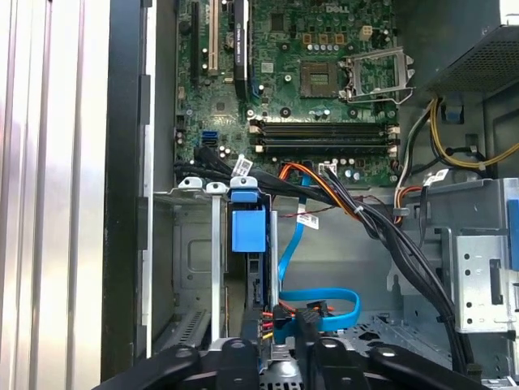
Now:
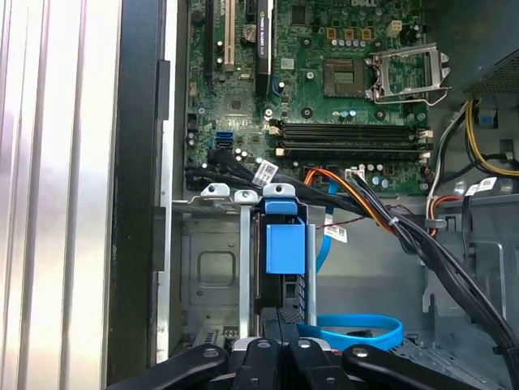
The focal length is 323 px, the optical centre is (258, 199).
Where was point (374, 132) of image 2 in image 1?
[346, 129]
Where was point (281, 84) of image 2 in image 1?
[261, 87]
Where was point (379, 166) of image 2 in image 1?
[350, 161]
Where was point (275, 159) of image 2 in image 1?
[256, 155]
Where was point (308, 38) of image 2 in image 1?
[286, 43]
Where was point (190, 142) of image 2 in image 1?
[179, 141]
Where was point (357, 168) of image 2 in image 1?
[330, 162]
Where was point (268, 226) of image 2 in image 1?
[234, 212]
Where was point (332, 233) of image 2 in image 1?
[304, 221]
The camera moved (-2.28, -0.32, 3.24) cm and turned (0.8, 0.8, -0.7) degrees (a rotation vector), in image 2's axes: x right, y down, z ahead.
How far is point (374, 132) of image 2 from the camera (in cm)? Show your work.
In image 1: (346, 129)
Lens distortion: small
With the camera's turn undone = (346, 129) rotated by (-0.8, -0.8, 0.7) degrees = (342, 135)
Parallax in x = 342 - 374 = -32 px
Pixels from centre = 342 - 258 = 84 px
Depth = (focal length * move right - pixels from centre * move ahead) / parallax = (323 * (-2.28) - 84 * 3.24) / (-32) = (-736.44 - 272.16) / (-32) = -1008.6 / (-32) = 31.5 cm
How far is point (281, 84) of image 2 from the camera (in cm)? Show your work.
In image 1: (261, 87)
Lens distortion: small
With the camera's turn undone = (261, 87) rotated by (-0.8, -0.8, 0.7) degrees = (258, 92)
Parallax in x = 258 - 281 = -23 px
Pixels from centre = 258 - 258 = 0 px
Depth = (focal length * move right - pixels from centre * move ahead) / parallax = (323 * (-2.28) - 0 * 3.24) / (-23) = (-736.44 - 0) / (-23) = -736.44 / (-23) = 32.0 cm
